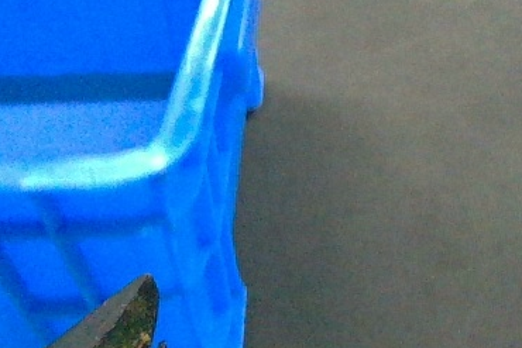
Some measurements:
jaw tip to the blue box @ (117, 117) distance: 41.6 centimeters.
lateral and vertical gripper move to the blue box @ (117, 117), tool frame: Left 19.5 centimeters, down 13.0 centimeters.
